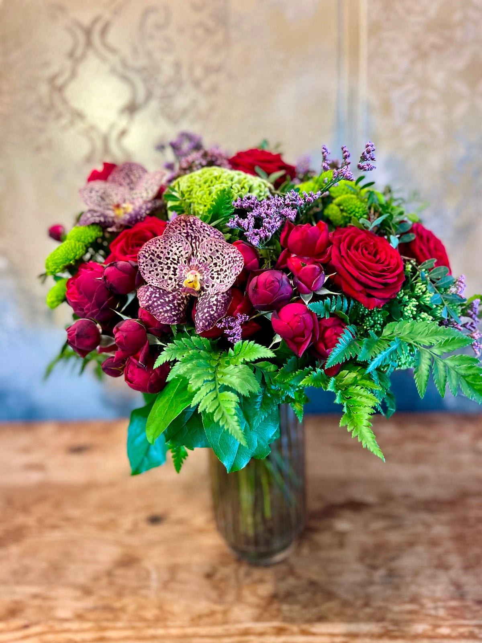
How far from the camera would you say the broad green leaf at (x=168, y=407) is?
Approximately 57.2 cm.
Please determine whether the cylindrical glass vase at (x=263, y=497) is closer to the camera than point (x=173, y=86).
Yes.
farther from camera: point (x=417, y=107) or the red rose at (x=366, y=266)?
Point (x=417, y=107).
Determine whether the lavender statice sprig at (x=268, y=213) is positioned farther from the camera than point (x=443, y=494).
No.
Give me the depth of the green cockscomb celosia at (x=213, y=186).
Approximately 61.9 cm.
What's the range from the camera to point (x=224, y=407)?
Approximately 50.9 cm.
